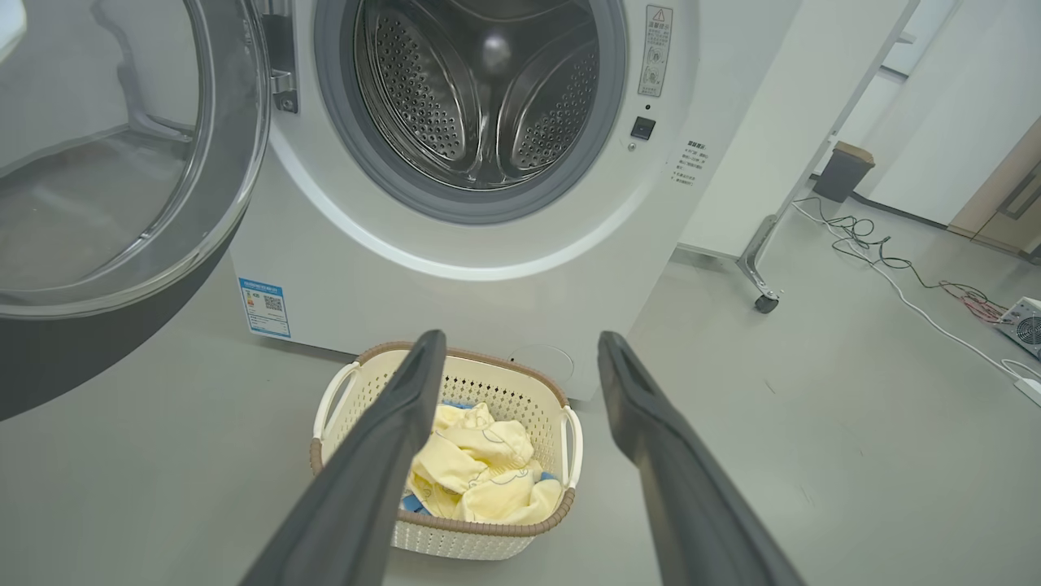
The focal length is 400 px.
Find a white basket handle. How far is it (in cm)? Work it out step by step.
Pixel: (572, 416)
Opposite edges: (573, 410), (574, 487)
Size in the image = √((574 - 573)² + (487 - 410)²) = 77 px
Real size ≈ 8.8 cm
Depth = focal length × real size / size in the image = 400 × 8.8 / 77 = 45.7 cm
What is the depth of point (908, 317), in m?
1.344
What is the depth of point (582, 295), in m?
0.550
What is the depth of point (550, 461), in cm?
50.4
